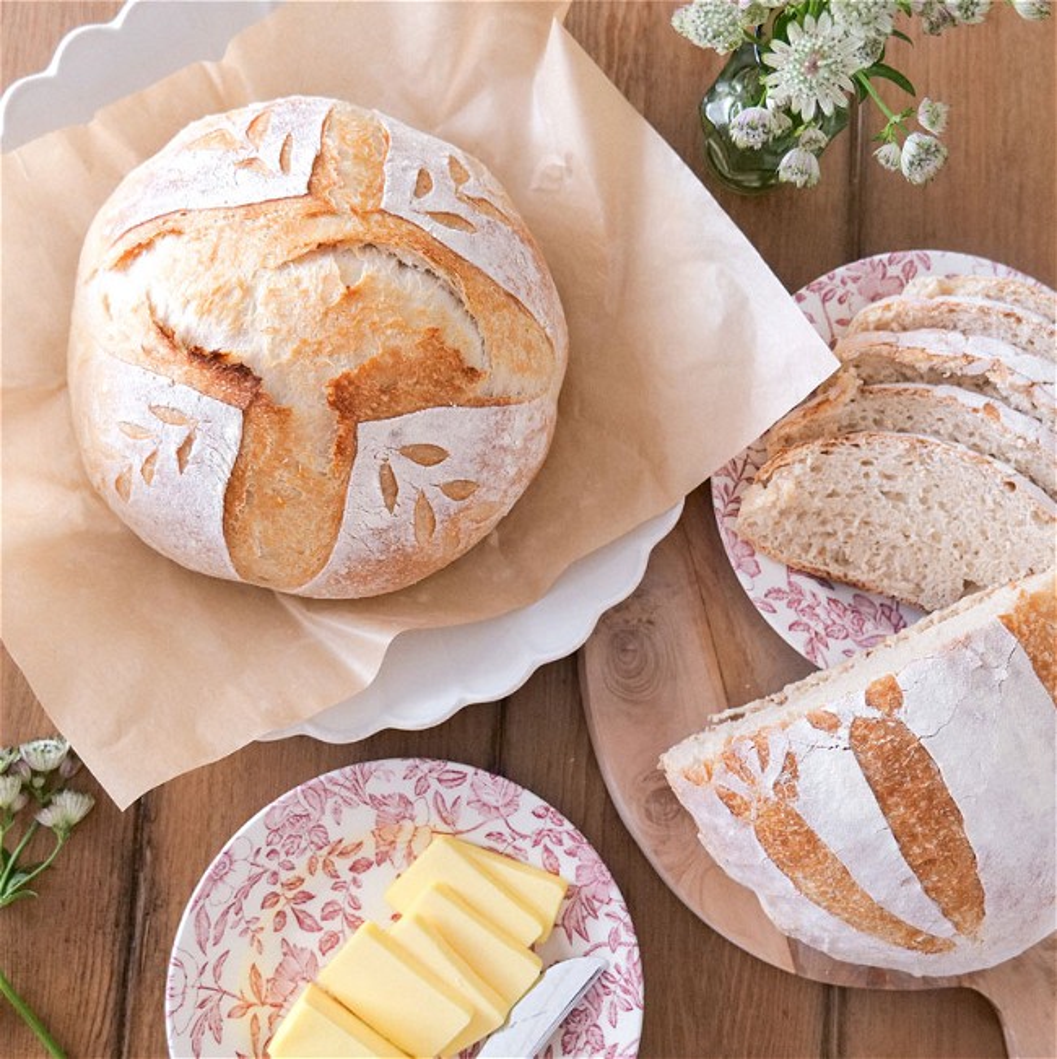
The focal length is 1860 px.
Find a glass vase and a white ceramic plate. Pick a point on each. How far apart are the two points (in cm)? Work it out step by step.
Glass vase: at (729, 106), depth: about 73.4 cm
White ceramic plate: at (791, 589), depth: about 74.4 cm
Offset across the image: about 19.3 cm
Depth offset = 74.4 - 73.4 = 1.0 cm
Straight-line distance = sqrt(offset across the image^2 + depth offset^2) = sqrt(19.3^2 + 1.0^2) = 19.3 cm
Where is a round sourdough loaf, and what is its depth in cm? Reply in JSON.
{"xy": [314, 350], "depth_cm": 65.3}
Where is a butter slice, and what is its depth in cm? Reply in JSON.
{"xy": [467, 887], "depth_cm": 73.2}
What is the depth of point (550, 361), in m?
0.693
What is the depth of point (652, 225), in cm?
72.2
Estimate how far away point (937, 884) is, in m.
0.697
